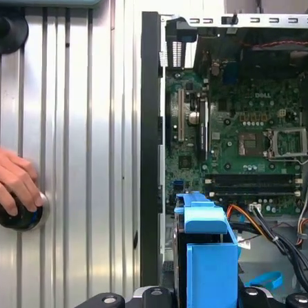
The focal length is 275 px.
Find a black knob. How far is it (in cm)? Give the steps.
Pixel: (21, 215)
Endpoints: (11, 228), (22, 203)
Span in the image = sqrt((22 - 11)^2 + (228 - 203)^2) = 27 px
Real span: about 4.3 cm
Distance from the camera = focal length * real span / span in the image = 275 * 4.3 / 27 = 43.8 cm
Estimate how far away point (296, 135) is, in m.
0.460
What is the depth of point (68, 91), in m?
0.483
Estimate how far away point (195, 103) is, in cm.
45.3
